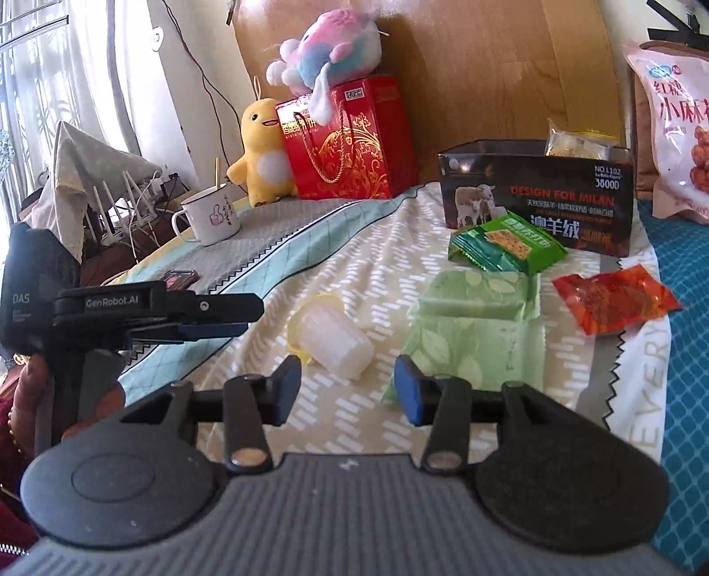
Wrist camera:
Between the surface at (x=566, y=504) and the surface at (x=598, y=411), which is nearer the lens? the surface at (x=566, y=504)
What's the camera's distance to the wrapped snack near (x=576, y=142)? Use cm. 27.1 cm
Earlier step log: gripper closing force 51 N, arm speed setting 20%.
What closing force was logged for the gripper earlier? 51 N
Need the farther of the surface at (x=432, y=341) and the surface at (x=273, y=87) from the camera. the surface at (x=273, y=87)
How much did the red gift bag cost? Can't tell, no price for the bag is readable in the photo.
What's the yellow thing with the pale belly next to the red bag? a plush toy
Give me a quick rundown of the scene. A gripper is in the foreground facing a cloth-covered surface with small packets, a translucent cup and a black box on it. Behind them are plush toys, a red gift bag and a mug, with a curtained window on the left. A hand at the left edge holds a second black gripper device.
ok so the black box near (x=536, y=195) and the surface at (x=151, y=407), which one is further away from the camera in this shot the black box near (x=536, y=195)
